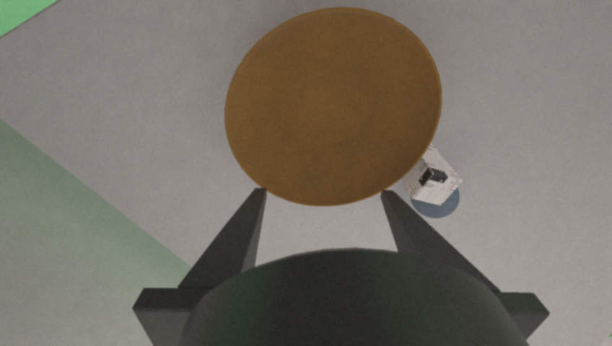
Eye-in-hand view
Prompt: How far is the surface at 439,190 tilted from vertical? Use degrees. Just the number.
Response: 90

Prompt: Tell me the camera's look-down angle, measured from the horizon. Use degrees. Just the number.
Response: 52

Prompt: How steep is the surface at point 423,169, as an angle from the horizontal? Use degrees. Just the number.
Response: 90

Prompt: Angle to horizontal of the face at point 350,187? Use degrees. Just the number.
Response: 63

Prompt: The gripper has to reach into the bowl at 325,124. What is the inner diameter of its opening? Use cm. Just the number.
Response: 18.2

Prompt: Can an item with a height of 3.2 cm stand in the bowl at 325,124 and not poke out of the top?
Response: yes

